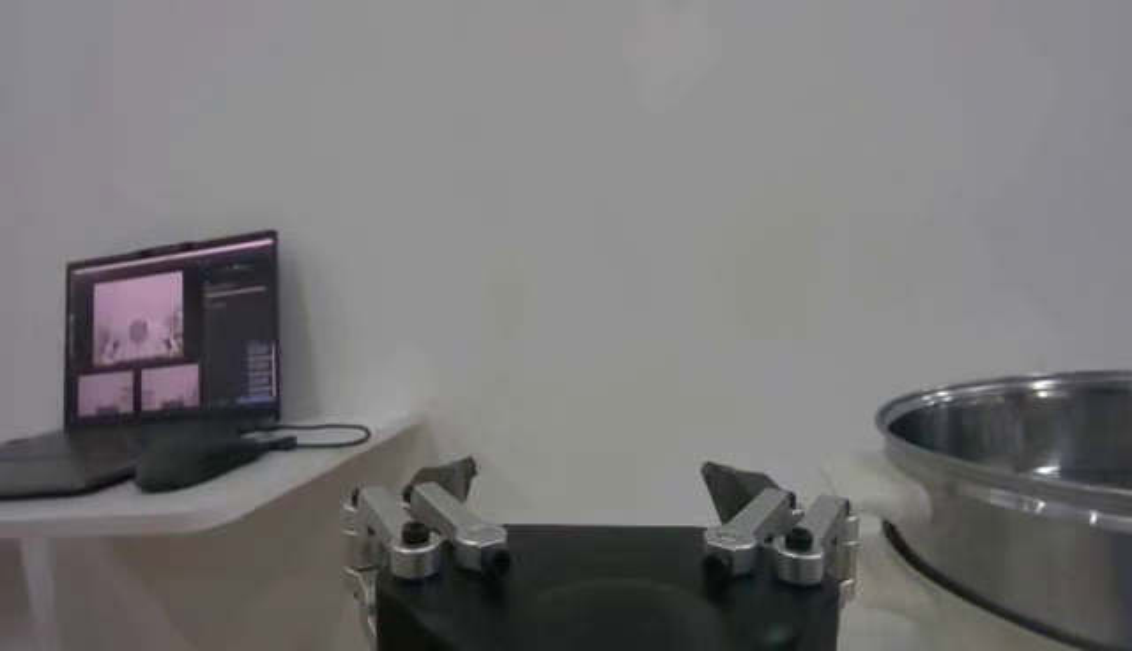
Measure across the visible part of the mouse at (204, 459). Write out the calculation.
True size: about 14.1 cm
Edges: (135, 471), (292, 445)
Size in the image = sqrt((292 - 135)^2 + (471 - 445)^2) = 159 px
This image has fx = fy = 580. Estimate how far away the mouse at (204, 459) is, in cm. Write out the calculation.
Depth = focal length * true size / size in the image = 580 * 14.1 / 159 = 51.4 cm
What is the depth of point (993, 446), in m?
0.44
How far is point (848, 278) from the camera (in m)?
0.65
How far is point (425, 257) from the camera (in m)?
0.76
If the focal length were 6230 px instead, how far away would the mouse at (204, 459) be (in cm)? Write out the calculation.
Depth = focal length * true size / size in the image = 6230 * 14.1 / 159 = 552.5 cm
